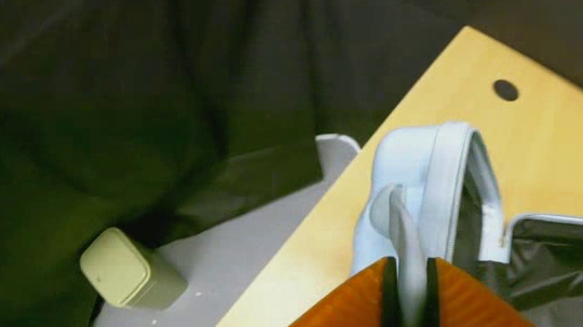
Q: Judge whether the spot at pixel 524,233 lies more than 15 cm away from the camera.
A: Yes
Q: Which one is less deep in the scene, the spot at pixel 396,277 or the spot at pixel 292,277?
A: The spot at pixel 396,277
Q: How much distance separates the camera from the spot at pixel 292,12, in centimetres?
A: About 72.7 cm
Q: I'm trying to tell which is farther from the camera, the spot at pixel 351,311 or the spot at pixel 566,193.
A: The spot at pixel 566,193
Q: How much is the distance from the spot at pixel 524,233 to the spot at pixel 351,311, in centimetres?
A: About 34.8 cm
Q: Can you measure the spot at pixel 292,12 to the spot at pixel 411,118, in centimetres?
A: About 42.8 cm
